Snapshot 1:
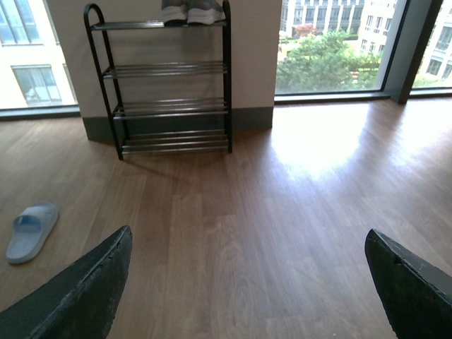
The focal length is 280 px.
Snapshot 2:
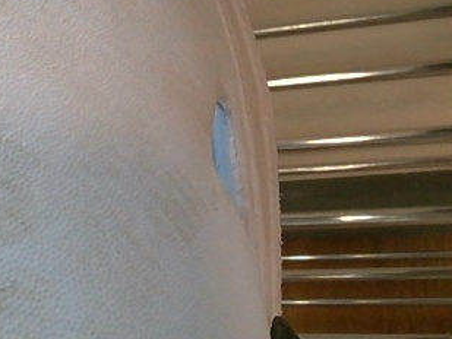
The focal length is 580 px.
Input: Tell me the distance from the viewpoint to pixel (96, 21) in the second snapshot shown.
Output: Its depth is about 75 mm.
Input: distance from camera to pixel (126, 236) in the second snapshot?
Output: Its depth is about 63 mm.
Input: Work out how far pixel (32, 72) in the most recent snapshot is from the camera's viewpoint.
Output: 66 mm, roughly.
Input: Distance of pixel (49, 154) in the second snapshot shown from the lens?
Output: That's 62 mm.
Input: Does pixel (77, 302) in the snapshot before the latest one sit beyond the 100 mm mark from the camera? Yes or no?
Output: No
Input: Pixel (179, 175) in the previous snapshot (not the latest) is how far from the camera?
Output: About 1035 mm.
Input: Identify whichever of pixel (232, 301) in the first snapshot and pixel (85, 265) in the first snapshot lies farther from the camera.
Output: Pixel (232, 301) in the first snapshot lies farther out.
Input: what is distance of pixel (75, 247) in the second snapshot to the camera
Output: It's roughly 60 mm from the lens.
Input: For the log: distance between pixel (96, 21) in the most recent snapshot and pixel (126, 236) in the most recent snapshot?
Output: About 29 mm, straight-line.
